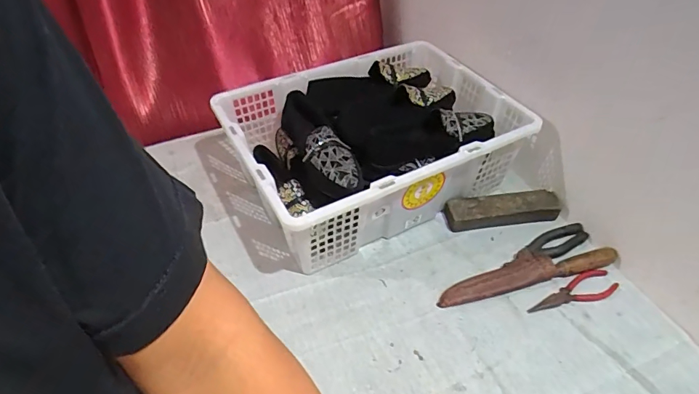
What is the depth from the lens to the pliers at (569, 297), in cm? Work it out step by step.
Opposite edges: (530, 307), (613, 292)
Real size across the line of sight: about 13.1 cm
Apparent size = sqrt((613 - 530)^2 + (307 - 292)^2) = 84 px
Focal length: about 450 px
Depth = focal length * real size / apparent size = 450 * 13.1 / 84 = 70.2 cm
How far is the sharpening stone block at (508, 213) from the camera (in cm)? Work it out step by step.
Opposite edges: (444, 216), (560, 201)
Real size across the line of sight: about 21.1 cm
Apparent size = sqrt((560 - 444)^2 + (216 - 201)^2) = 117 px
Depth = focal length * real size / apparent size = 450 * 21.1 / 117 = 81.2 cm
